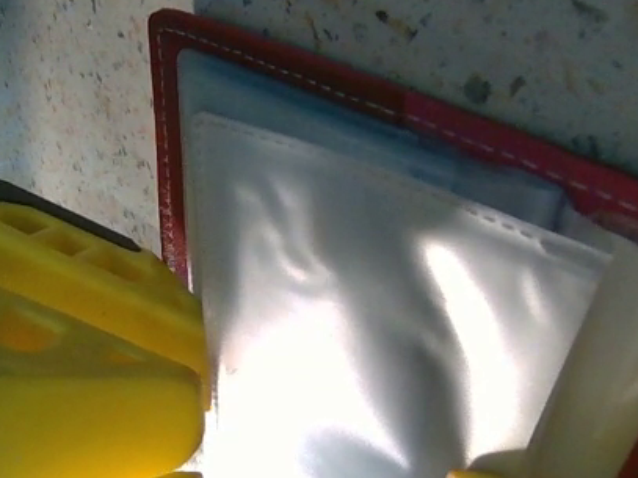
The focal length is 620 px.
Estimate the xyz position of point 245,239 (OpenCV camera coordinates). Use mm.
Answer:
(-13, 0, 105)

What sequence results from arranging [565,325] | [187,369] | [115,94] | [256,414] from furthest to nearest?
[115,94], [256,414], [187,369], [565,325]

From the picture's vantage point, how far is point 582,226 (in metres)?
0.067

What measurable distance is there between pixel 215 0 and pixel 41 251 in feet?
0.183

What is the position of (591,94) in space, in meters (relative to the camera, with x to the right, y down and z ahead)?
(0.029, -0.015, 0.066)

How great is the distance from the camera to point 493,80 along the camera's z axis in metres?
0.074

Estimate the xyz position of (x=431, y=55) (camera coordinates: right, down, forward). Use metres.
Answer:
(0.014, -0.023, 0.079)

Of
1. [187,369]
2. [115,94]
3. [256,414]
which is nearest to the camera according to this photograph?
[187,369]

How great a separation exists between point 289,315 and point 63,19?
106 millimetres

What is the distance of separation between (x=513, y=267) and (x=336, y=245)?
0.028 metres

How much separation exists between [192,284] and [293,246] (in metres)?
0.040

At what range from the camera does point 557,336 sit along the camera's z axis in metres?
0.071

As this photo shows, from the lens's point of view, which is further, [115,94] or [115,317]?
[115,94]

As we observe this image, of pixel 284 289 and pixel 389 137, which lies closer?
pixel 389 137

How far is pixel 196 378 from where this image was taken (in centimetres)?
9.8

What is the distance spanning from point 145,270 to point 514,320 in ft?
0.259

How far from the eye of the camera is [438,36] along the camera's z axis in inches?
3.05

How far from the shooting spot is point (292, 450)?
0.116 meters

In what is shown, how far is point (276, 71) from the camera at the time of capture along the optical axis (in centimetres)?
9.7

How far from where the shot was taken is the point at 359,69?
0.089m

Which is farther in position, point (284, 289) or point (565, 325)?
point (284, 289)

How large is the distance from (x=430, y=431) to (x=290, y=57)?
0.197 feet

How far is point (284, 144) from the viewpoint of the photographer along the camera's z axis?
9.1cm
